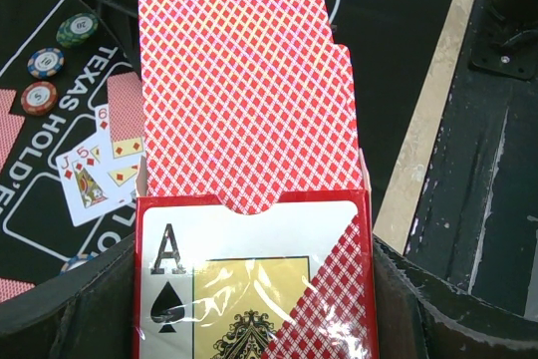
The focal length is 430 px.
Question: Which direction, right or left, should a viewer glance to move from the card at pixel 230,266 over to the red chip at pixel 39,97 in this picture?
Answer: left

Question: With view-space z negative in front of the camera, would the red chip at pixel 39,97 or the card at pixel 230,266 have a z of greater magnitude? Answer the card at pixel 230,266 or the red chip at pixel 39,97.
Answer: the red chip

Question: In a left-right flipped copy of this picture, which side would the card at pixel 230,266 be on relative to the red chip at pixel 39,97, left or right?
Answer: left

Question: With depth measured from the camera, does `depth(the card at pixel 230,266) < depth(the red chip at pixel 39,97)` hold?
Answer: yes

